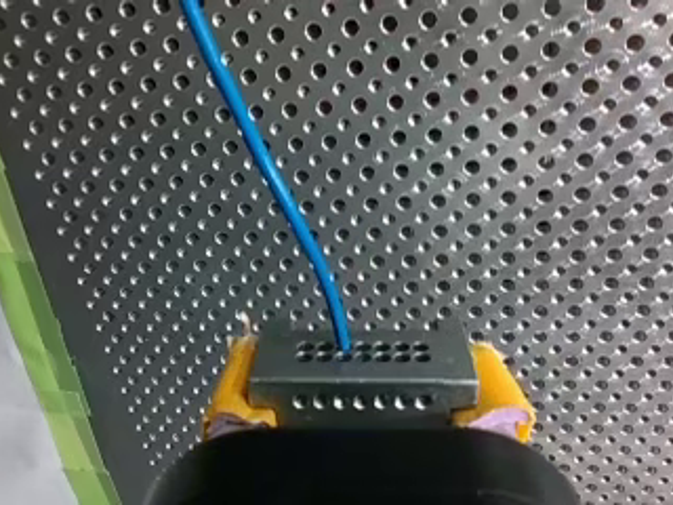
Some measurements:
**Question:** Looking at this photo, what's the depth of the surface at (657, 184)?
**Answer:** Approximately 34.8 centimetres.

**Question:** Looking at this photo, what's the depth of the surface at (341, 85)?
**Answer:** Approximately 35.3 centimetres.

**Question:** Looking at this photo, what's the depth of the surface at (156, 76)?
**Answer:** Approximately 36.6 centimetres.

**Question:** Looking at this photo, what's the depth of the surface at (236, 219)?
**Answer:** Approximately 40.4 centimetres.

